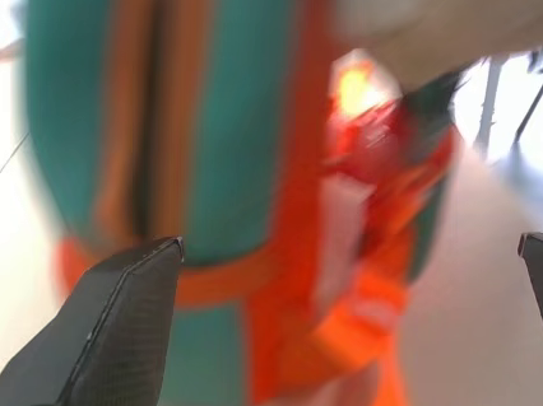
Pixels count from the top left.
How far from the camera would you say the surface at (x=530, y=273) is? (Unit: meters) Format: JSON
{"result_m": 0.099}
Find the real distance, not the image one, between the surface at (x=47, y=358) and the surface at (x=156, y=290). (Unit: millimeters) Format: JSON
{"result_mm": 25}
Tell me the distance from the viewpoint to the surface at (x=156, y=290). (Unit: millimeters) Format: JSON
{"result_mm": 85}
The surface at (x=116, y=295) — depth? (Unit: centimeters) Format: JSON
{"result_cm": 7.1}
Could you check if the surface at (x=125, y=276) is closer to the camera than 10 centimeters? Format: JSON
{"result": true}
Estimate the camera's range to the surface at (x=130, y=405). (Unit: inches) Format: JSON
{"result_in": 2.8}
